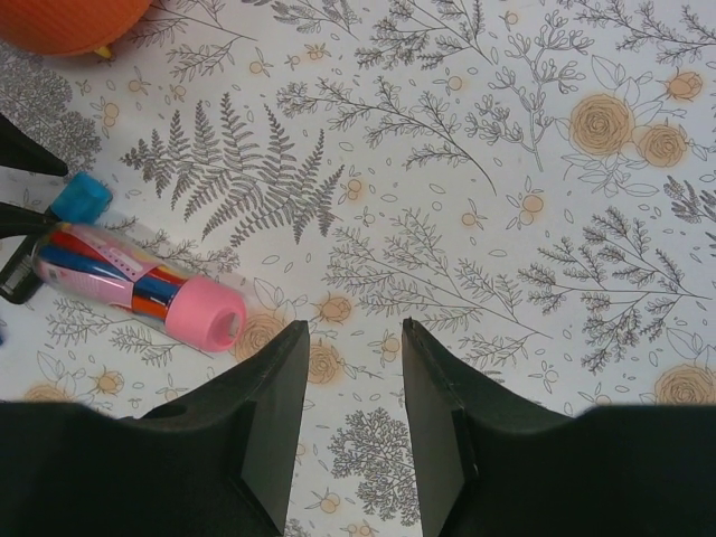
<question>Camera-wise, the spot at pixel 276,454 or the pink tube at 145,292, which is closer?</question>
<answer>The spot at pixel 276,454.</answer>
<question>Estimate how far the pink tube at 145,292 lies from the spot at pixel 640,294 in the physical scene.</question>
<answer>Approximately 31.3 cm.</answer>
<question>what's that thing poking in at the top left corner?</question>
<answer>a rounded orange object, partly cut off</answer>
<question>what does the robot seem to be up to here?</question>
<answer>it looks like it's handling a pink-ended tube with the black jaws on the left.</answer>
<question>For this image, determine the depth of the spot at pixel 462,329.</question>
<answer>Approximately 29.2 cm.</answer>
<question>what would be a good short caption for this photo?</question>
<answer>robot grippers over a botanical-print cloth</answer>
